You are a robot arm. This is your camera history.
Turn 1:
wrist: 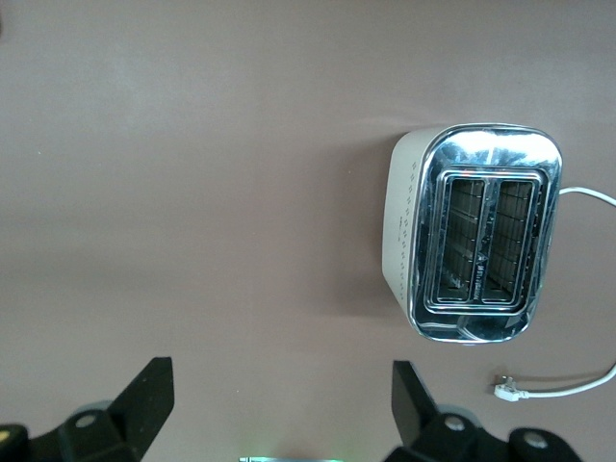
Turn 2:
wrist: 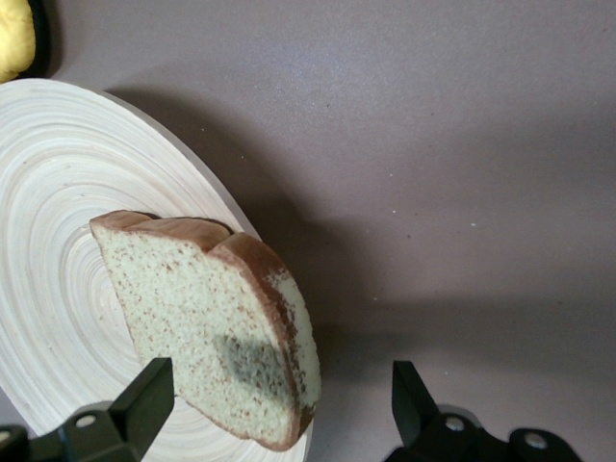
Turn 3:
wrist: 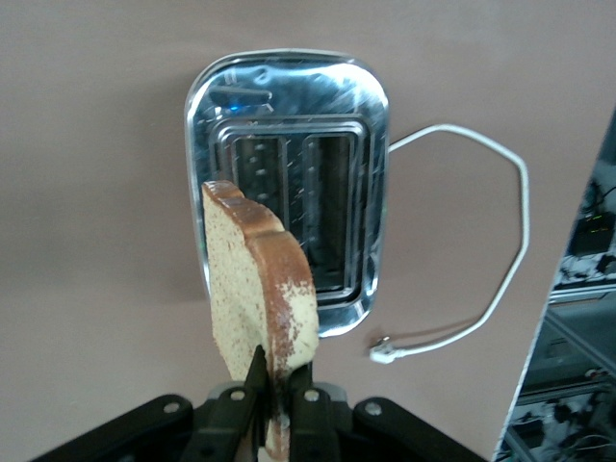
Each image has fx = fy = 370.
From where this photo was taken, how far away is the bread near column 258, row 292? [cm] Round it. 14 centimeters
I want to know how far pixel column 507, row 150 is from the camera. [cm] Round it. 51 centimeters
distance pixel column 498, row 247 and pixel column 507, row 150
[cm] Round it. 15 centimeters
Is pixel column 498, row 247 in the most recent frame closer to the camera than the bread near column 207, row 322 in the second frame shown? no
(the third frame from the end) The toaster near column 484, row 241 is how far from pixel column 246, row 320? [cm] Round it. 39 centimeters
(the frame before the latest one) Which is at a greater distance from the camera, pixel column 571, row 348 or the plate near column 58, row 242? the plate near column 58, row 242
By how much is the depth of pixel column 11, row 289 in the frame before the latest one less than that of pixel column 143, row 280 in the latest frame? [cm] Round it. 21 centimeters
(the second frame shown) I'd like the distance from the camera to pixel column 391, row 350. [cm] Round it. 19 centimeters
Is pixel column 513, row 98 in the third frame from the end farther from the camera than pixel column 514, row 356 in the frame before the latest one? yes
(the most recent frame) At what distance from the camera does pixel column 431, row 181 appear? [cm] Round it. 51 centimeters
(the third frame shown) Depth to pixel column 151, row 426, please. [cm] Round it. 10 centimeters
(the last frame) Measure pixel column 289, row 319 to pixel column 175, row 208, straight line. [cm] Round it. 37 centimeters
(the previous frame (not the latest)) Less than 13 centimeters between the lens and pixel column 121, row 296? no
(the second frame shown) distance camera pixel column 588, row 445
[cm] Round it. 17 centimeters
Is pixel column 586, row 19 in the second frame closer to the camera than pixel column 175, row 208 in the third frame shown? yes
